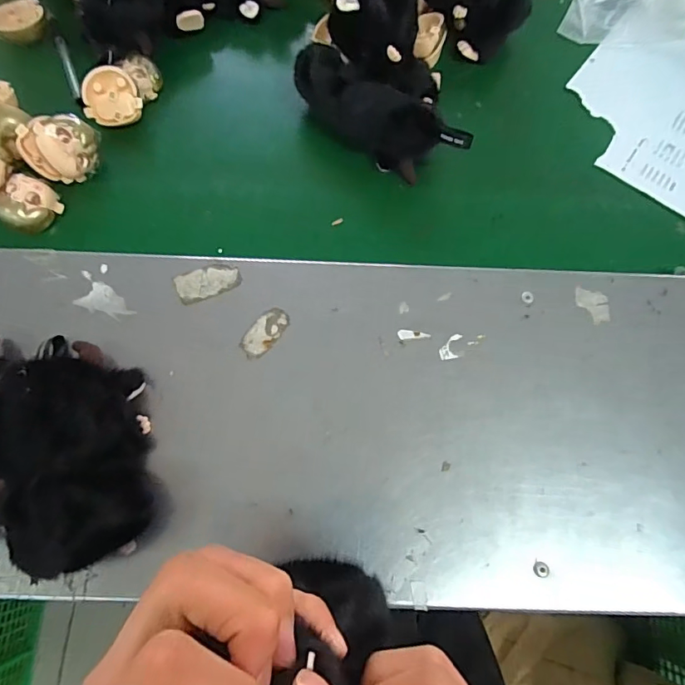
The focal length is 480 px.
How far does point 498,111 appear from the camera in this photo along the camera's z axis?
45.6 centimetres

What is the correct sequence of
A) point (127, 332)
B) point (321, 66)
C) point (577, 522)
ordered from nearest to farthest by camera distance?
point (577, 522) < point (127, 332) < point (321, 66)

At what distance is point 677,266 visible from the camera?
0.40 meters

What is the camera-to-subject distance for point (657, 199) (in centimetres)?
43.2

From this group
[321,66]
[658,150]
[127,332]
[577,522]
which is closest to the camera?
[577,522]

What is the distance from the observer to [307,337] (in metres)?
0.35

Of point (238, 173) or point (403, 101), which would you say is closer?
point (403, 101)

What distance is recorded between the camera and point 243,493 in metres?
0.32

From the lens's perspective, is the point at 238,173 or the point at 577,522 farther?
the point at 238,173

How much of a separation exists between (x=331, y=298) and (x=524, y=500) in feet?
0.64

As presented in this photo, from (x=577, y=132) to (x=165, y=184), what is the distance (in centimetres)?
38.6

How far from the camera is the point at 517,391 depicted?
0.34 m

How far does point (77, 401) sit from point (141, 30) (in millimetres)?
367

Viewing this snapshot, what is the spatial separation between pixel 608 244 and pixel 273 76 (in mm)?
359

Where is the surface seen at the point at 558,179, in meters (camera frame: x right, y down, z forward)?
(0.197, -0.149, 0.436)

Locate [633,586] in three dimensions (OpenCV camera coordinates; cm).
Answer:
(18.4, 15.4, 30.2)

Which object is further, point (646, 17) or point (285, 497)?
point (646, 17)

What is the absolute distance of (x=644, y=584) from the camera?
303mm

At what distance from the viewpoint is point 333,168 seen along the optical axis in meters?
0.43

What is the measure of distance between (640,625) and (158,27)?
1061mm

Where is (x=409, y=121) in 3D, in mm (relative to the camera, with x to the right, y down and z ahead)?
(54, -178, 385)

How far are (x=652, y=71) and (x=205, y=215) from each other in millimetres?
469

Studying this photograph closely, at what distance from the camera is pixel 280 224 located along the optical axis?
0.41 meters
